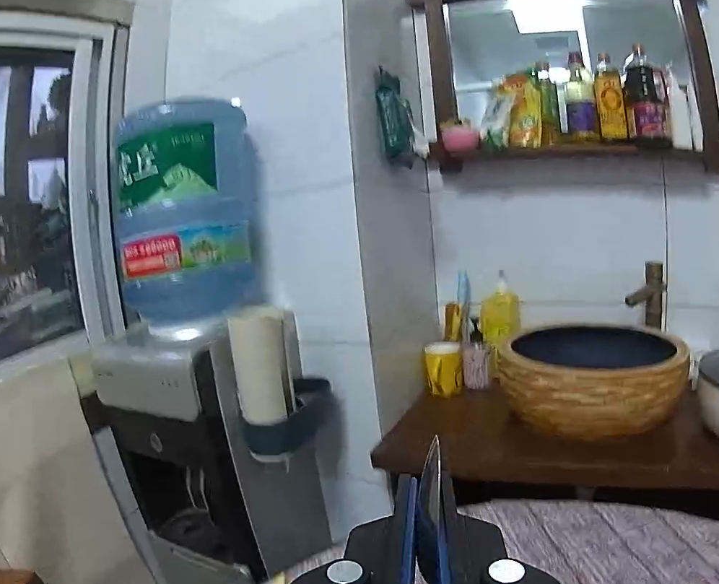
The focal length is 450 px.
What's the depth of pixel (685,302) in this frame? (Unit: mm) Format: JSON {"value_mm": 856}
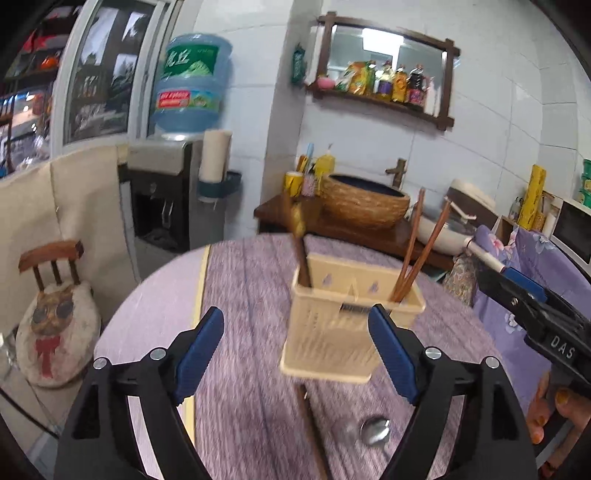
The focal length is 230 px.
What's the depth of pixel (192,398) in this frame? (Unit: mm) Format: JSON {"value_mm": 212}
